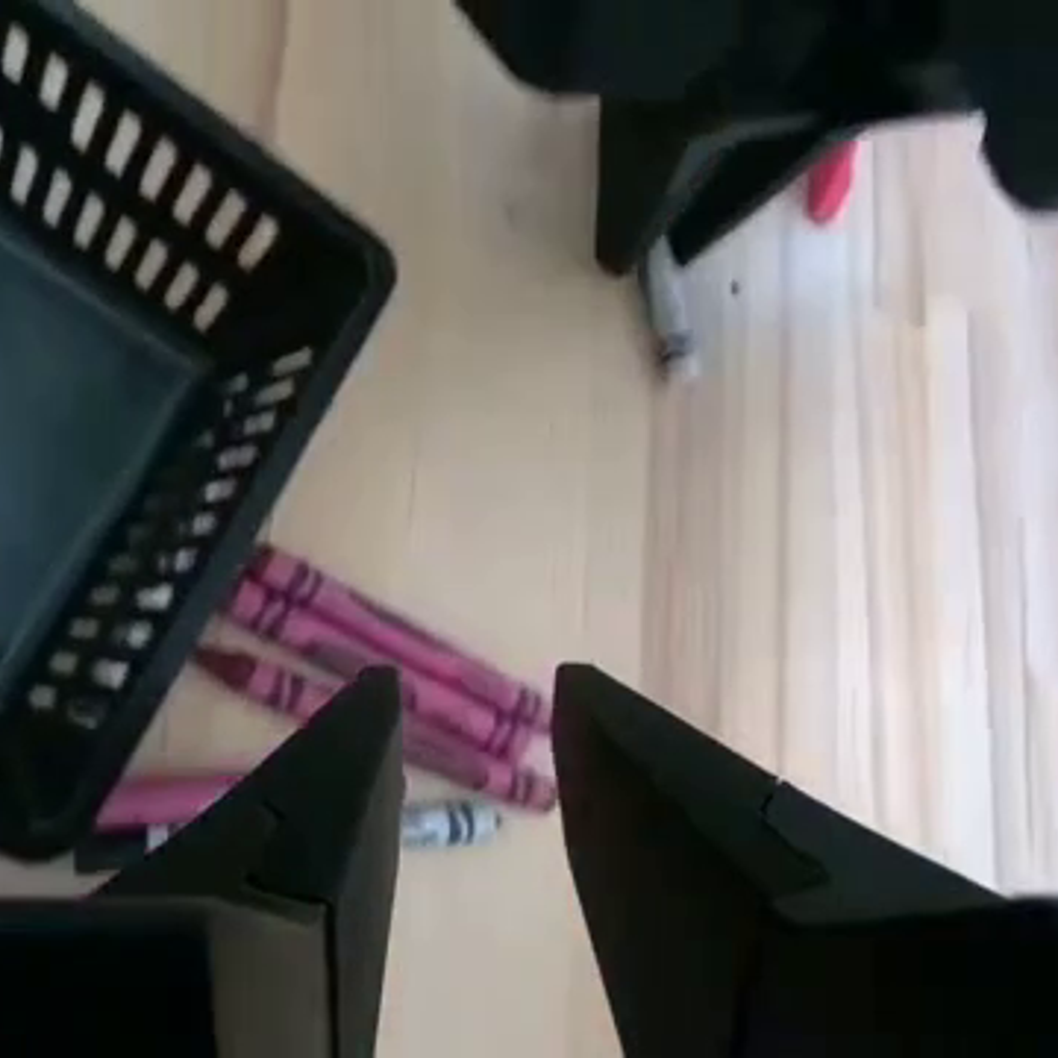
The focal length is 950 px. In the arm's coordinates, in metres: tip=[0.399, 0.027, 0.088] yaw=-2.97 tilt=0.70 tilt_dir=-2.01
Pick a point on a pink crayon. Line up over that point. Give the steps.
Pink crayon: at (301, 583)
Spot straight below the gripper: (249, 710)
Gap right in the picture ≈ 0.010 m
Gap up in the picture ≈ 0.027 m
Picture right, in the arm's axes = (cos(yaw), sin(yaw)) = (cos(-2.97), sin(-2.97)) = (-0.985, -0.171)
Picture up, in the arm's axes = (-sin(yaw), cos(yaw)) = (0.171, -0.985)
Move = gap right × picture right + gap up × picture up = 0.010 × (-0.985, -0.171) + 0.027 × (0.171, -0.985) = (-0.005, -0.028) m
New position = tip + move = (0.399, 0.027) + (-0.005, -0.028) = (0.394, -0.001) m
Distance to move = √((-0.005)² + (-0.028)²) = 0.028 m
Already lined up (within 0.02 m)? 0.028 ≥ 0.02, so no
